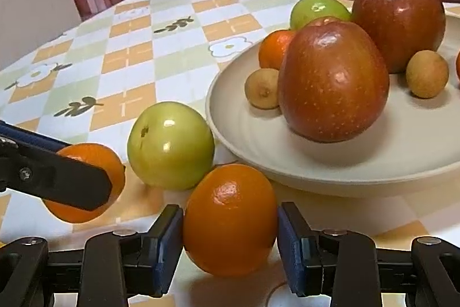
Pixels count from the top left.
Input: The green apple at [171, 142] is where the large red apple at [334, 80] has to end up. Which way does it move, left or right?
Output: Left.
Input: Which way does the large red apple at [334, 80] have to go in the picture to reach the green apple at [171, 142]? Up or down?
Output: Down.
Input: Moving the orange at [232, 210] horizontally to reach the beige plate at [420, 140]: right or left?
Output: Right.
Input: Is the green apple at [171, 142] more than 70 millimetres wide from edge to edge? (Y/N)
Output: N.
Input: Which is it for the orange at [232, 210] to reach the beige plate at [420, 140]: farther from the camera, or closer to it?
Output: Farther.
